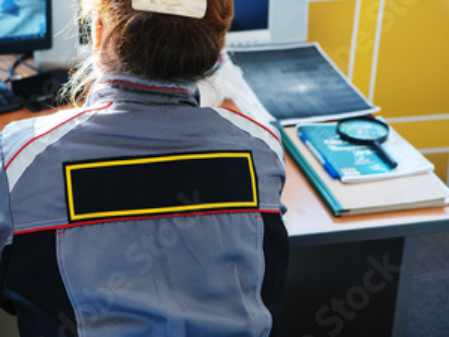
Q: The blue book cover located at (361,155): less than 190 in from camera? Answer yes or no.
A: yes
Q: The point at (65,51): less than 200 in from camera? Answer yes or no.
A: yes
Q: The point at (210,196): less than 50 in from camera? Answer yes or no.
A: no
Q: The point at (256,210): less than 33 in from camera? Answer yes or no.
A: no
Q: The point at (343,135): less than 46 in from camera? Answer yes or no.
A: no
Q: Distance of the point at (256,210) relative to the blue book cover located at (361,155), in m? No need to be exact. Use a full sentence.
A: The distance of the blue book cover located at (361,155) from the point at (256,210) is about 0.44 m.
